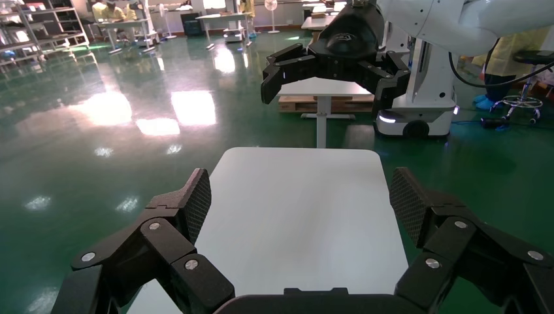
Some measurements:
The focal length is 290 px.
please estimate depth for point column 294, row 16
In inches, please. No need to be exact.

about 214 in

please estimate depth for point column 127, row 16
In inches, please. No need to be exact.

about 204 in

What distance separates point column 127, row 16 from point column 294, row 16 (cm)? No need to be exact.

about 312 cm

